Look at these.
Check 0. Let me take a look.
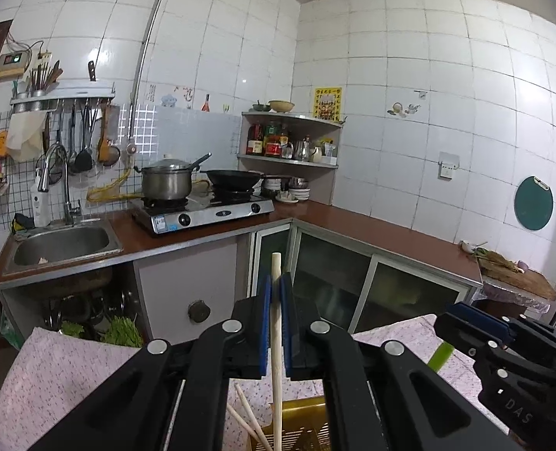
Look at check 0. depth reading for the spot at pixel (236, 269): 128.0cm
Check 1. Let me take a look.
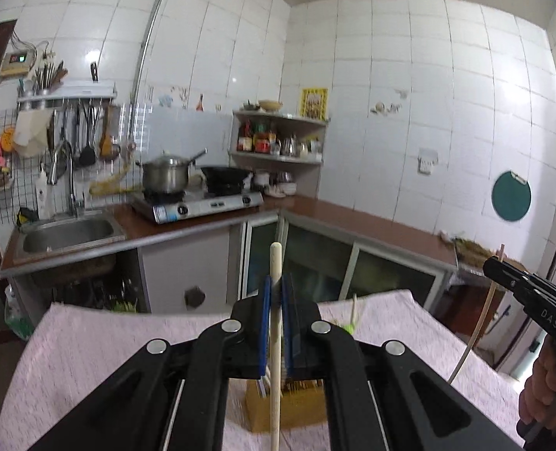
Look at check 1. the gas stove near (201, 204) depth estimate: 112.7cm
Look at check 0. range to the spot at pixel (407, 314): 107.2cm
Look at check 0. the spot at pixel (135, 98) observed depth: 99.4cm
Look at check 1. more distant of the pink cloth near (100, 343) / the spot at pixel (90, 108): The spot at pixel (90, 108)
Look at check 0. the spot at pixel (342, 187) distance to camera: 179.4cm
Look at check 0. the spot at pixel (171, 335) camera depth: 101.4cm
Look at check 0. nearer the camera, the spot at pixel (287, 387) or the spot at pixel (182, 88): The spot at pixel (287, 387)
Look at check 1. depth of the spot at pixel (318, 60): 172.6cm
